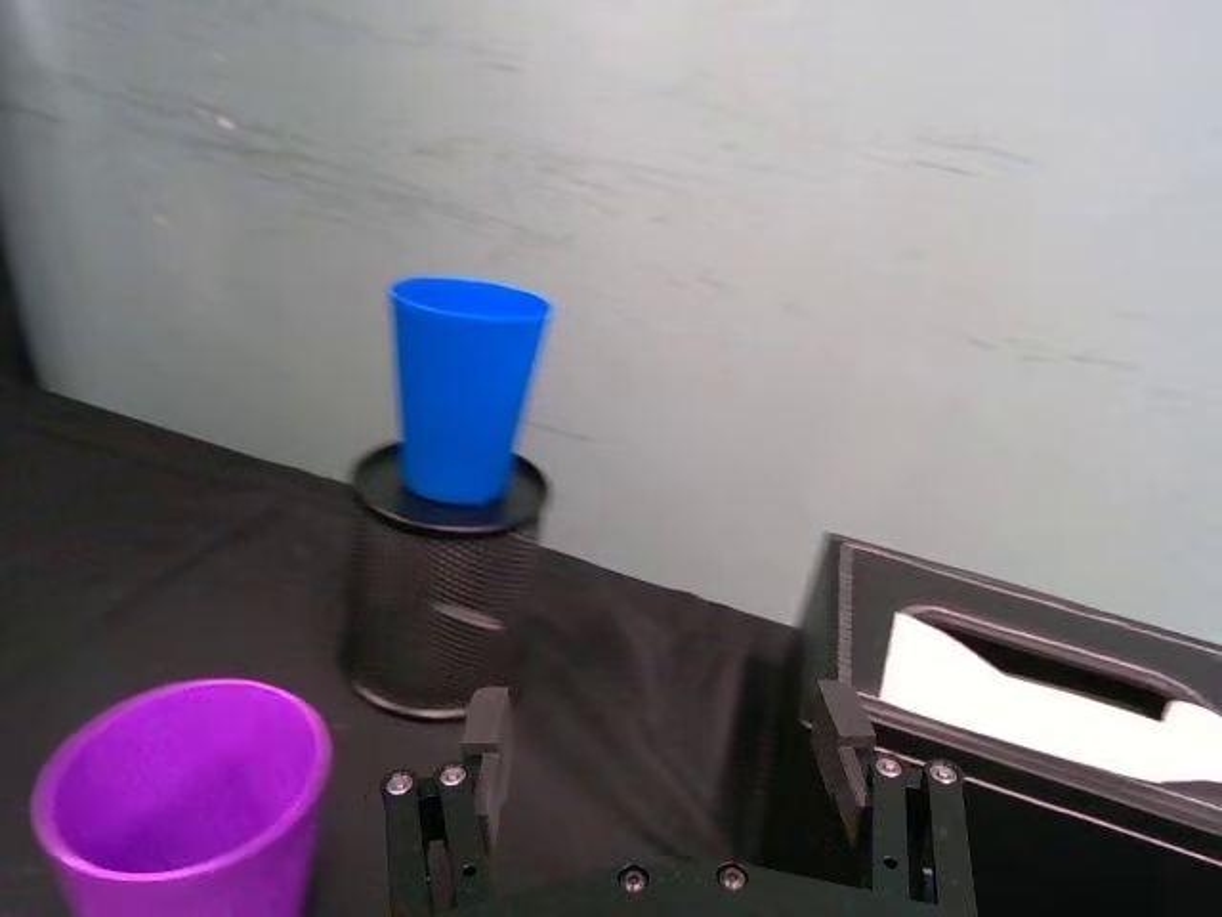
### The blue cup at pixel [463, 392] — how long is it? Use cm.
About 9.7 cm, I think.

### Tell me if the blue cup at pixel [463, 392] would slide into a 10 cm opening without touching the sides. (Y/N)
Y

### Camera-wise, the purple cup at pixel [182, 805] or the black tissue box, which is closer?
The closer one is the purple cup.

